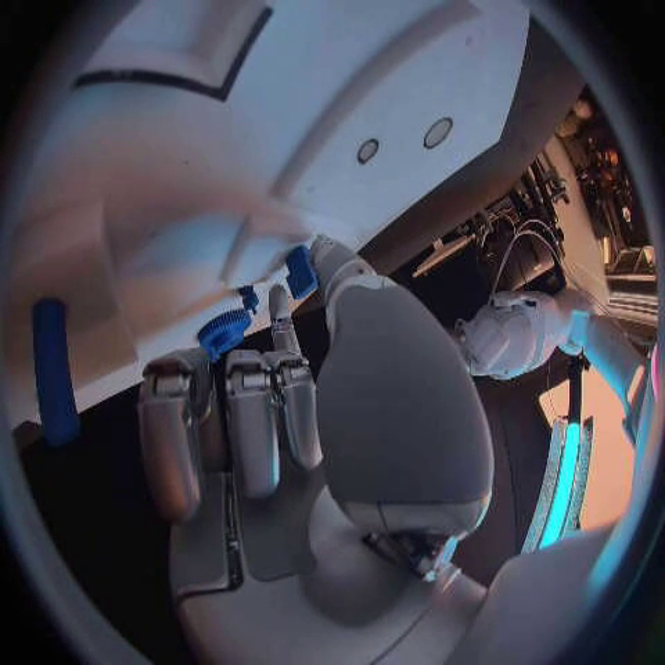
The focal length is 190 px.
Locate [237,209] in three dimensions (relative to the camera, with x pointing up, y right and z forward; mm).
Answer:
(47, -43, 76)

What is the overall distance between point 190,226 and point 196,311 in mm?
84

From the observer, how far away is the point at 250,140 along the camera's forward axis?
0.049 meters

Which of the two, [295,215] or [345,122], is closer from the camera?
[345,122]

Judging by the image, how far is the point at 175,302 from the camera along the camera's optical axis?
0.103 m

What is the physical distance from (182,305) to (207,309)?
0.100ft

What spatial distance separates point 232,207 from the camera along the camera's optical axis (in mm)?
72

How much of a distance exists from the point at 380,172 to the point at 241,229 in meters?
0.087

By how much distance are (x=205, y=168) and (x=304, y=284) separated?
8.3cm

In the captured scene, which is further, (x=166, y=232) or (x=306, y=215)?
(x=306, y=215)

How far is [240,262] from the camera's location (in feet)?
0.357

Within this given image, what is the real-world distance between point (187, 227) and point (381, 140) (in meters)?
0.098

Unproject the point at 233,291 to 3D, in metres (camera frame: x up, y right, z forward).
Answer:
(0.027, -0.080, 0.145)

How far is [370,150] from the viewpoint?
0.251ft

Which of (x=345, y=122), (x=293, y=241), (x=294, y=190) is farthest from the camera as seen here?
(x=293, y=241)

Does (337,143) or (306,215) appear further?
(306,215)

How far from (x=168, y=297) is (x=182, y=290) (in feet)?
0.033

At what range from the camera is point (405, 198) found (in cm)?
14.9

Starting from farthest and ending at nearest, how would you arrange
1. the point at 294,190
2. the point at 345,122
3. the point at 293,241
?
the point at 293,241, the point at 294,190, the point at 345,122

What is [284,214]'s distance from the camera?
0.096 m

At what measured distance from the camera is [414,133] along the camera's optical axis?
2.88 inches

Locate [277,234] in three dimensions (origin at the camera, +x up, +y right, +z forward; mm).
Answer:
(48, -31, 108)

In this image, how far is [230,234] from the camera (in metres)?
0.088
